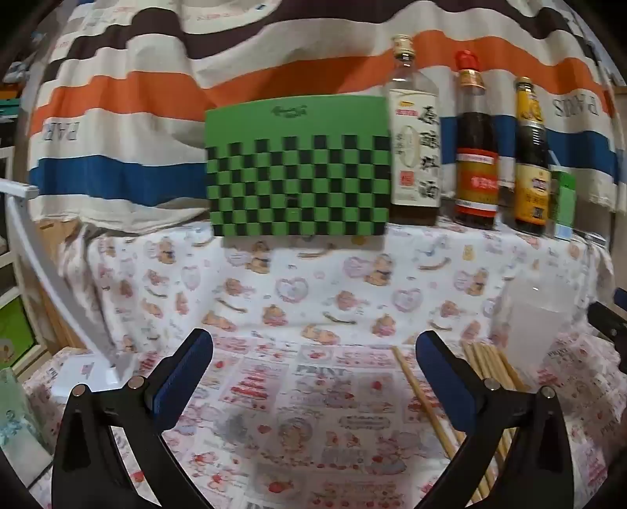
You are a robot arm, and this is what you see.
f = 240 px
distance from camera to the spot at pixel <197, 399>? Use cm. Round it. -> 19 cm
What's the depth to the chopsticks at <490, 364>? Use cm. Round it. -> 21 cm
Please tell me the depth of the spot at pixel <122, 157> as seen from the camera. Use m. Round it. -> 0.24 m
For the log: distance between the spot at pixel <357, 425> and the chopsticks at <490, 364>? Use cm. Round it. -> 18 cm
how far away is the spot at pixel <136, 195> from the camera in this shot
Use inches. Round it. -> 10 in
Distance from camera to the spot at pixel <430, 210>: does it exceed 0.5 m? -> Nope
